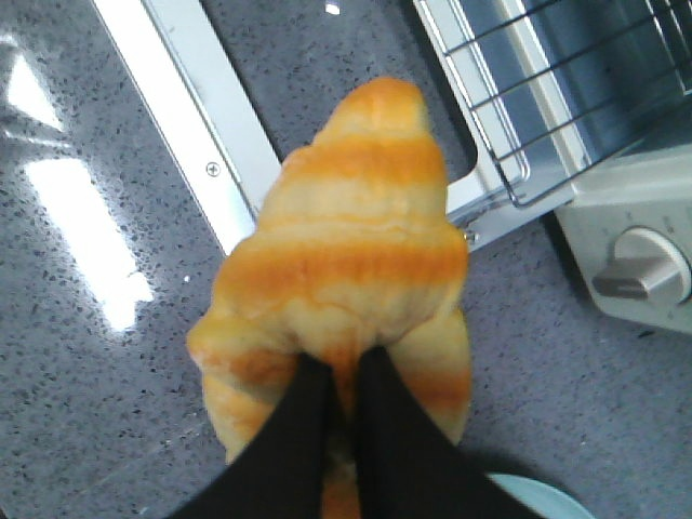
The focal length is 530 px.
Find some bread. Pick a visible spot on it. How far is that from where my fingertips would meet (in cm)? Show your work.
Where the fingertips would meet: at (353, 391), depth ≈ 11.7 cm
Bread: at (351, 264), depth ≈ 10.6 cm
Forward = object depth - fingertip depth = 10.6 - 11.7 = -1.1 cm
Right of the fingertips ≈ 0.0 cm
Down from the fingertips ≈ -2.9 cm
Straight-line distance = √(forward² + right² + down²) = √((-1.1)² + 0.0² + (-2.9)²) = 3.1 cm
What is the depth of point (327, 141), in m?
0.119
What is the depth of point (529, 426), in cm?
29.8
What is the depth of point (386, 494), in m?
0.066
